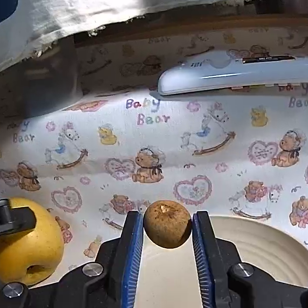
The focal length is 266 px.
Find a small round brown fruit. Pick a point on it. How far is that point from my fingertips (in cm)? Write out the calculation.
Where the fingertips would meet: at (169, 223), depth ≈ 12.9 cm
Small round brown fruit: at (167, 224), depth ≈ 11.6 cm
Forward = object depth - fingertip depth = 11.6 - 12.9 = -1.3 cm
Right of the fingertips ≈ -0.1 cm
Down from the fingertips ≈ -0.3 cm
Straight-line distance = sqrt(forward^2 + right^2 + down^2) = sqrt((-1.3)^2 + (-0.1)^2 + (-0.3)^2) = 1.3 cm
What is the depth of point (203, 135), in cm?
22.7
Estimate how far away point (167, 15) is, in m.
0.345
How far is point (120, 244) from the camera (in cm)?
9.1
